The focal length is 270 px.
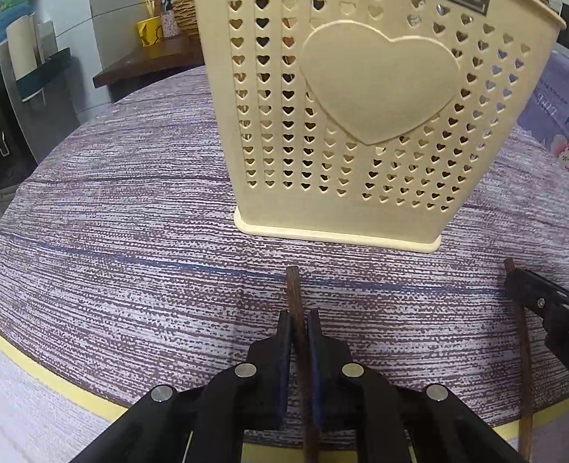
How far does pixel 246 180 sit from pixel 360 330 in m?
0.095

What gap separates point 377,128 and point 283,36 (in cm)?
5.0

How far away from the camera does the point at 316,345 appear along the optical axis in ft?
0.287

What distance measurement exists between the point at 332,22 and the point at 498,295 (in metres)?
0.178

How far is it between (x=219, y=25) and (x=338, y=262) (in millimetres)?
130

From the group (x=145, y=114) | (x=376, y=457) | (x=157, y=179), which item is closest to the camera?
(x=376, y=457)

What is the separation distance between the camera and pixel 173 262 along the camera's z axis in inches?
5.93

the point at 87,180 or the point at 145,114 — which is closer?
the point at 87,180

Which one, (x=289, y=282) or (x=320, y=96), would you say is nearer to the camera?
(x=320, y=96)

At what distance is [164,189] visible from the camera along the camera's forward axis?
0.192 meters

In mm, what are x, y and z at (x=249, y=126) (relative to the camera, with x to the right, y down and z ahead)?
(-15, -44, 108)

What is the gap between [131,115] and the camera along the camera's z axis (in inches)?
11.09

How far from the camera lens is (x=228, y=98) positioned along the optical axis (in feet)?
0.320

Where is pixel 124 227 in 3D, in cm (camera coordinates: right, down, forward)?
(-11.3, -0.5, 16.8)

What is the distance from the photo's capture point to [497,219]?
17.3 cm

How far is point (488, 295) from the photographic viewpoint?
134 mm

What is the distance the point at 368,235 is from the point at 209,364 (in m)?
0.113

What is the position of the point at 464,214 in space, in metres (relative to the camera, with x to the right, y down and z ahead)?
(0.138, -0.015, 0.175)

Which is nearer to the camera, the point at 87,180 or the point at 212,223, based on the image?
the point at 212,223

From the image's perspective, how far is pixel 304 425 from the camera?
0.096 meters

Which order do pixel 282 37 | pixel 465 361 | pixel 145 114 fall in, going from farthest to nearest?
pixel 145 114, pixel 465 361, pixel 282 37

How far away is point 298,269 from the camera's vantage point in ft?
0.485

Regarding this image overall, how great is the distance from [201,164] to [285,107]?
0.417 feet
